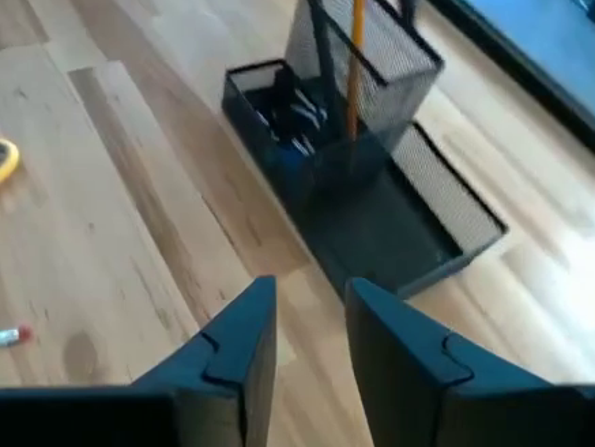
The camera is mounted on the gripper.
Is the surface at x=458, y=79 more distant from the camera than 80 centimetres? -> no
Please tell me the depth of the surface at x=48, y=255 as seen from the camera. -> Approximately 26.2 centimetres.
I want to know how far the surface at x=270, y=263 is from the camera. -> Maybe 29.4 centimetres.
Need to know the nearer one: the surface at x=29, y=42 or the surface at x=66, y=395. -> That would be the surface at x=66, y=395.
depth of the surface at x=214, y=199 -> Approximately 31.0 centimetres.
I need the actual distance from the surface at x=270, y=263 to the surface at x=214, y=199, not the on-screen one. -> Straight line: 6.1 centimetres.
